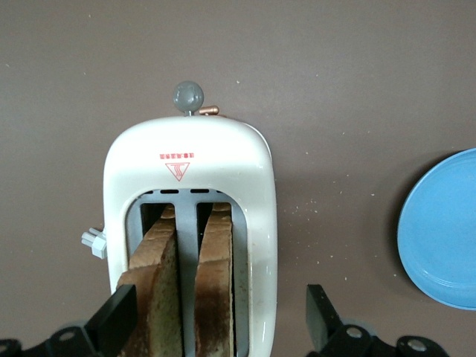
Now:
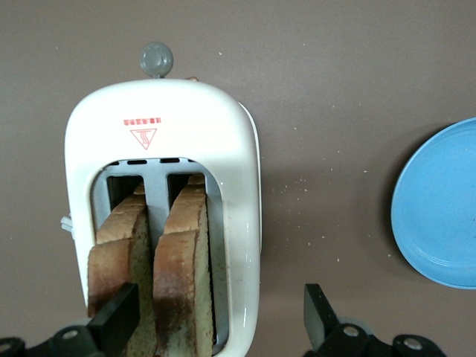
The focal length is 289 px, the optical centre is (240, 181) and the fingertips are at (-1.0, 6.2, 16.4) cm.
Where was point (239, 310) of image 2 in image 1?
[259, 329]
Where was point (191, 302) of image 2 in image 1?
[228, 326]
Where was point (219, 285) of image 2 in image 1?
[241, 305]
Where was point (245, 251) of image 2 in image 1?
[266, 275]
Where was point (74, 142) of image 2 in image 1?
[113, 172]
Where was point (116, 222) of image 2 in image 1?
[147, 248]
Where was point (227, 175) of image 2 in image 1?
[251, 206]
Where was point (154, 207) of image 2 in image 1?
[183, 232]
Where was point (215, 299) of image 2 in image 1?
[236, 318]
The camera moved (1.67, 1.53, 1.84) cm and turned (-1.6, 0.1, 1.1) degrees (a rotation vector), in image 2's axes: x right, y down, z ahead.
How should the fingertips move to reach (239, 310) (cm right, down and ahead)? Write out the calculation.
In image 1: (259, 329)
Lens distortion: small
Without the rotation = (259, 329) rotated by (1.6, -0.1, -1.1) degrees = (261, 319)
Parallax in x = 261 - 239 = 22 px
Pixels from centre = 261 - 240 = 21 px
Depth = (focal length × move right - pixels from centre × move ahead) / parallax = (289 × 1.67 - 21 × 1.84) / 22 = (482.63 - 38.64) / 22 = 443.99 / 22 = 20.2 cm
Right of the camera = (x - centre x) × depth / focal length = (239 - 240) × 20.2 / 289 = -0.1 cm
Down from the camera = (y - centre y) × depth / focal length = (310 - 181) × 20.2 / 289 = 9.0 cm
From the fingertips = (right, down, depth) - fingertips = (-0.1, 9.0, 20.2) - (-1.0, 6.2, 16.4) = (0.9, 2.8, 3.8) cm
Between the fingers? no
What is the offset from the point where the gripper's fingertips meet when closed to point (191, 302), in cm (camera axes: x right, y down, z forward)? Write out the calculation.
In image 1: (228, 326)
Lens distortion: small
Without the rotation = (228, 326) rotated by (1.6, -0.1, -1.1) degrees = (230, 316)
Parallax in x = 230 - 191 = 39 px
Pixels from centre = 230 - 240 = -10 px
Depth = (focal length × move right - pixels from centre × move ahead) / parallax = (289 × 1.67 - (-10) × 1.84) / 39 = (482.63 - (-18.4)) / 39 = 501.03 / 39 = 12.8 cm
Right of the camera = (x - centre x) × depth / focal length = (191 - 240) × 12.8 / 289 = -2.2 cm
Down from the camera = (y - centre y) × depth / focal length = (302 - 181) × 12.8 / 289 = 5.4 cm
From the fingertips = (right, down, depth) - fingertips = (-2.2, 5.4, 12.8) - (-1.0, 6.2, 16.4) = (-1.2, -0.8, -3.6) cm
Between the fingers? maybe
